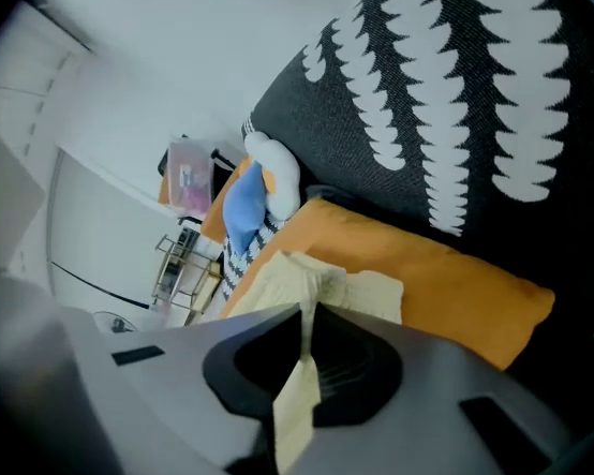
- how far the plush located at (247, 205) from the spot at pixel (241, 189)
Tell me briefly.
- It comes to 5.9 cm.
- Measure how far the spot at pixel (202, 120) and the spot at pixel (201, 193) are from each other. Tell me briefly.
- Roughly 74.1 cm in a straight line.
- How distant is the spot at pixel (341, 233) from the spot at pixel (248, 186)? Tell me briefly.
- Approximately 41.1 cm.
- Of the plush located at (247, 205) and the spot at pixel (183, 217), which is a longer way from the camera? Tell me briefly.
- Probably the spot at pixel (183, 217).
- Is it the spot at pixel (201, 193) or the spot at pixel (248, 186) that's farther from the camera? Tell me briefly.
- The spot at pixel (201, 193) is further.
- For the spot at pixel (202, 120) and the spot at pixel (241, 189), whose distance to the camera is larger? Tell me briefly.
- The spot at pixel (202, 120) sits farther back.
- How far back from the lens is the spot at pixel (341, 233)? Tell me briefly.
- Approximately 20.5 cm.
